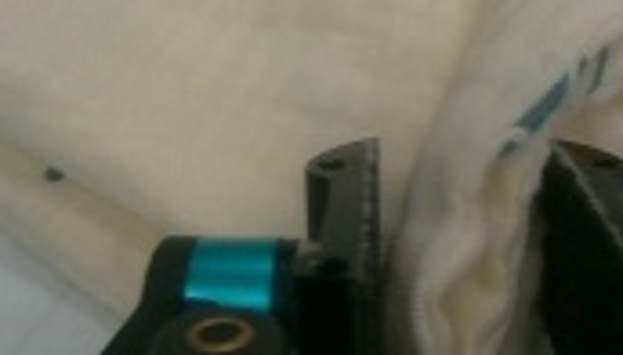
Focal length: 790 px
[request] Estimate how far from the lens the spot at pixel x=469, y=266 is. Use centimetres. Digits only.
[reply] 8.7
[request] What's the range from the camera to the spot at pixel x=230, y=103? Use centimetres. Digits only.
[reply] 11.4
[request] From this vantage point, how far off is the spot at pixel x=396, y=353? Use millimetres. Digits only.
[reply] 85
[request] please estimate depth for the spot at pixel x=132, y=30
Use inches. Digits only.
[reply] 5.0
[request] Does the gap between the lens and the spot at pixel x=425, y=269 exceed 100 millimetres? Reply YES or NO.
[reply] NO
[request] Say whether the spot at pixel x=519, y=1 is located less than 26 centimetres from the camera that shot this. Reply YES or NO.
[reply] YES
